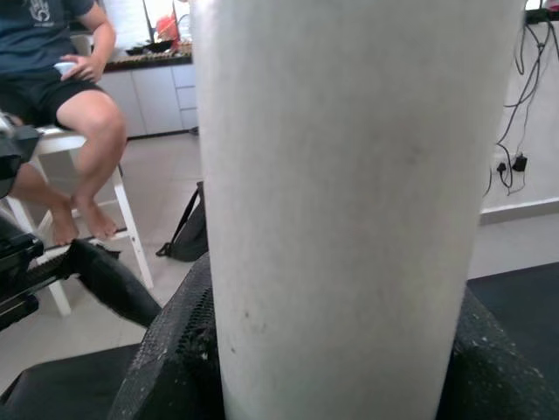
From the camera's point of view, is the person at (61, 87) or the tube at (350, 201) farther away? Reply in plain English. It would be the person.
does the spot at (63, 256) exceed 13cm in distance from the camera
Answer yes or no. Yes.
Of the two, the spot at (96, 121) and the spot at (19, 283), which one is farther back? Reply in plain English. The spot at (96, 121) is further away.
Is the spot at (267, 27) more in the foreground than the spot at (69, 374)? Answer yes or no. Yes.
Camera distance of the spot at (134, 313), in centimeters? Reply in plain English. About 19.2cm from the camera.
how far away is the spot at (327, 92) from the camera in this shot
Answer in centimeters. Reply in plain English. Somewhere near 4.2cm.
